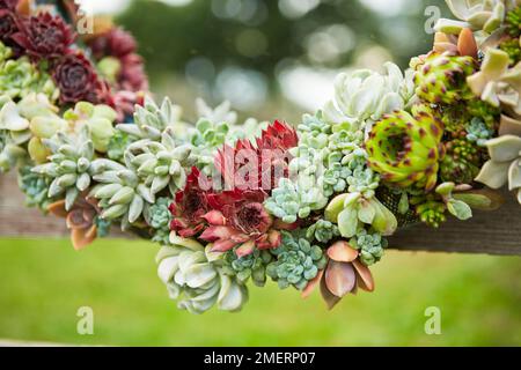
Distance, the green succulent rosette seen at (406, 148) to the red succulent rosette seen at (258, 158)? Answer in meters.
0.091m
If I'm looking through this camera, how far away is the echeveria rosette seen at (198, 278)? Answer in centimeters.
57.7cm
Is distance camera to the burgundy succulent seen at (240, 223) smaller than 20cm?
No
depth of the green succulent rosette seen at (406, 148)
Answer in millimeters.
524mm
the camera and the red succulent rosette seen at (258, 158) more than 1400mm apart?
No
